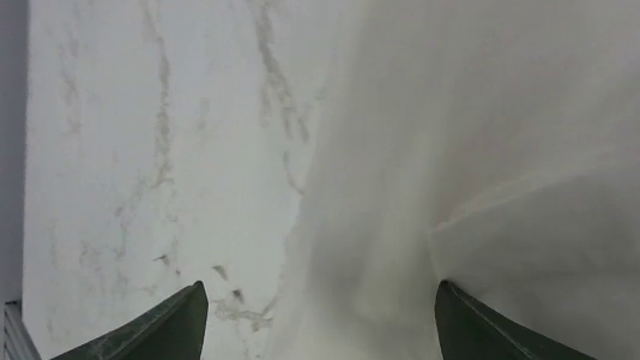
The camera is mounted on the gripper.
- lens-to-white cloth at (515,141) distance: 14 centimetres.
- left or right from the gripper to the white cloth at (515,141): Right.
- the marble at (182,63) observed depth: 26 centimetres.
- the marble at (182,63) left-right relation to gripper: Left.
